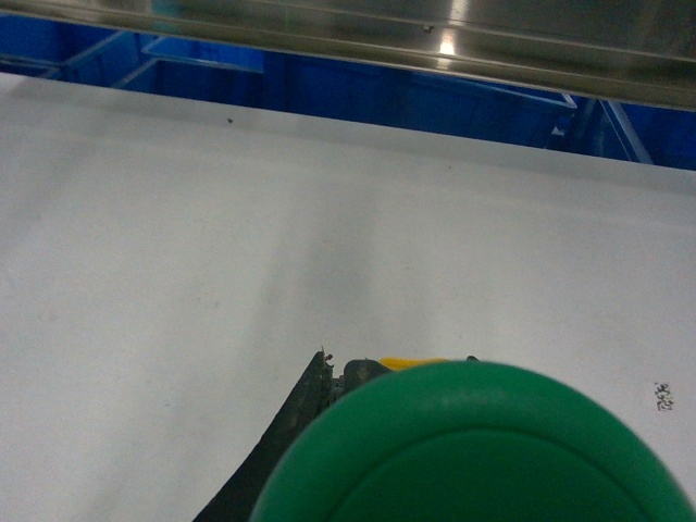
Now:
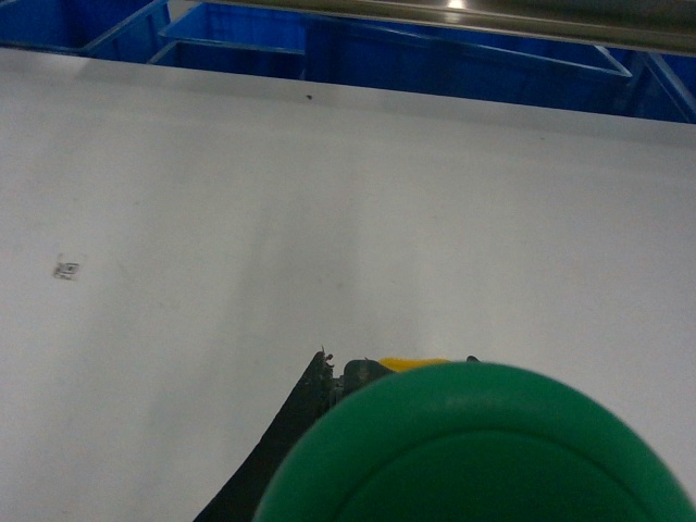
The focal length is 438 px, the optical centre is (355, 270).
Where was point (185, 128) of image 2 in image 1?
[129, 150]
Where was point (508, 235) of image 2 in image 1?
[428, 267]
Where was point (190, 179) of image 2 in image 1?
[125, 201]
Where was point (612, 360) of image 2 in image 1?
hidden
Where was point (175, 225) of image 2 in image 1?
[101, 246]
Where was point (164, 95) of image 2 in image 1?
[115, 116]
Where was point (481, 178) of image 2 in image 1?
[411, 209]
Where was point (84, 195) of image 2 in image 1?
[17, 212]
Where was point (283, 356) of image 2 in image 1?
[183, 379]
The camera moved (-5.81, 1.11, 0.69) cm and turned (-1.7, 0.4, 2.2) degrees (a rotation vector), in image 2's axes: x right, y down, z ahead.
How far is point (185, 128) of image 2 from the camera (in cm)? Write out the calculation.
Same point in image 1: (129, 150)
Lens distortion: small
Without the rotation = (129, 150) rotated by (1.7, -0.4, -2.2) degrees = (118, 144)
Disparity in x = 118 - 185 = -67 px
Pixels from centre = 118 - 355 = -237 px
Depth = (focal length * move right - pixels from centre * move ahead) / disparity = (438 * (-5.81) - (-237) * 0.69) / (-67) = (-2544.78 - (-163.53)) / (-67) = -2381.25 / (-67) = 35.5 cm
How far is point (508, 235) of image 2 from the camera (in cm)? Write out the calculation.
Same point in image 1: (428, 267)
Lens distortion: small
Without the rotation = (428, 267) rotated by (1.7, -0.4, -2.2) degrees = (424, 251)
Disparity in x = 424 - 508 = -84 px
Pixels from centre = 424 - 355 = 69 px
Depth = (focal length * move right - pixels from centre * move ahead) / disparity = (438 * (-5.81) - 69 * 0.69) / (-84) = (-2544.78 - 47.61) / (-84) = -2592.39 / (-84) = 30.9 cm
